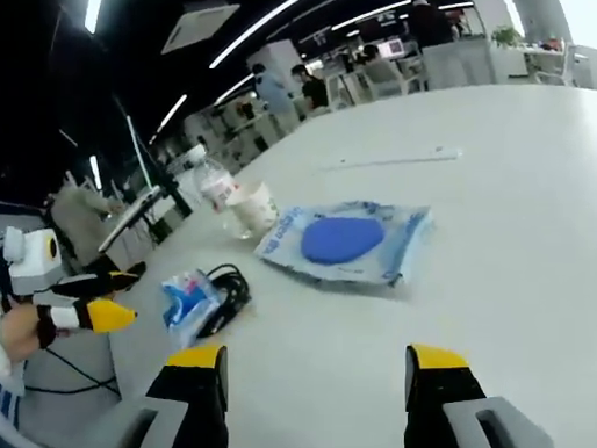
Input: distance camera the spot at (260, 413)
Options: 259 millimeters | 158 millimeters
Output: 158 millimeters
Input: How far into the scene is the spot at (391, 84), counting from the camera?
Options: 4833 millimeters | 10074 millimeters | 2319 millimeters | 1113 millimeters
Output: 2319 millimeters
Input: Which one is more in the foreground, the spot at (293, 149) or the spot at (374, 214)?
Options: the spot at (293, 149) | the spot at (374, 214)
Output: the spot at (374, 214)
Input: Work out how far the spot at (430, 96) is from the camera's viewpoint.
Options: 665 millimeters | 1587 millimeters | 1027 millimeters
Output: 665 millimeters
